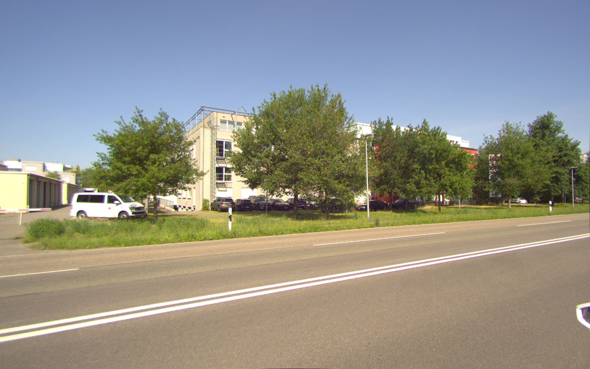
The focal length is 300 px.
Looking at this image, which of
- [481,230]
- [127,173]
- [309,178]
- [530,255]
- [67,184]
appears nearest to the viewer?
[530,255]

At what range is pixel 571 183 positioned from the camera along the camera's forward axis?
4499 centimetres

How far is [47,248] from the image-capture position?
28.7 ft

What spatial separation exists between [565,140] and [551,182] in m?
6.28

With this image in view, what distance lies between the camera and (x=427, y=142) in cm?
2996

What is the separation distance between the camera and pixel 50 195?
4582 cm

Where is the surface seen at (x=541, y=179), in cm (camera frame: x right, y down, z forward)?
(3053, -87, 3775)

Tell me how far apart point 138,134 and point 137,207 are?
7.86m

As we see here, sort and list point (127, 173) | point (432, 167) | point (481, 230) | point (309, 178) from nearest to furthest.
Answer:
point (481, 230), point (127, 173), point (309, 178), point (432, 167)

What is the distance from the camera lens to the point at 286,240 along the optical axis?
9.61m

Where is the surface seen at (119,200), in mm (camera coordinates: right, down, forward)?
(-12783, 958, 21816)

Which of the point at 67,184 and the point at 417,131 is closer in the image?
the point at 417,131

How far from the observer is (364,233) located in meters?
11.0

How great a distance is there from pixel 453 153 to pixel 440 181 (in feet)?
9.75

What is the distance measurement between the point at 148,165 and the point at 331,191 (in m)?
13.3

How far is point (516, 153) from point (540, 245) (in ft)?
118

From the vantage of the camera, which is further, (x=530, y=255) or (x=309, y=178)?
(x=309, y=178)

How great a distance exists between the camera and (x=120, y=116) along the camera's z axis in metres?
17.8

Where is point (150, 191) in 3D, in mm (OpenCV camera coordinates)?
(-9479, 310, 19482)

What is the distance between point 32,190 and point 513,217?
4691 centimetres

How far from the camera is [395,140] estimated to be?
112 ft

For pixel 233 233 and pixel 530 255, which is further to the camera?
pixel 233 233

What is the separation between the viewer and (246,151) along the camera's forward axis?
27.3m
